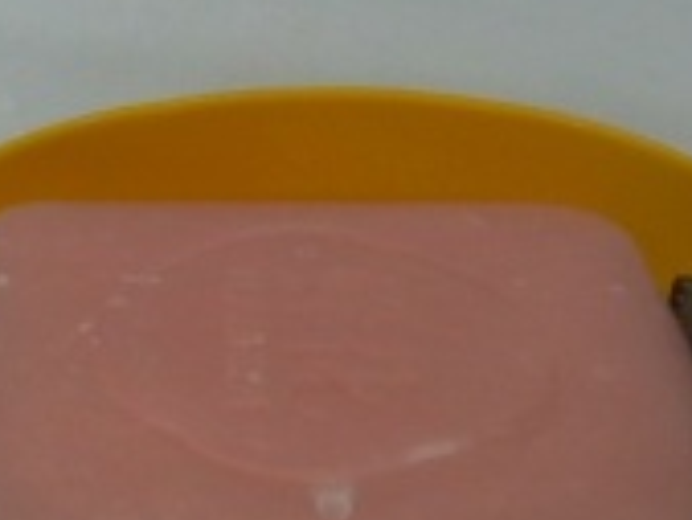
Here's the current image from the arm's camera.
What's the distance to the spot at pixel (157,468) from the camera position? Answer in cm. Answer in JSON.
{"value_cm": 6.8}

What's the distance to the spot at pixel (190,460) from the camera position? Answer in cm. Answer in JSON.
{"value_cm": 6.9}

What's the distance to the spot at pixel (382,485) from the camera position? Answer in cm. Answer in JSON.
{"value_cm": 7.0}

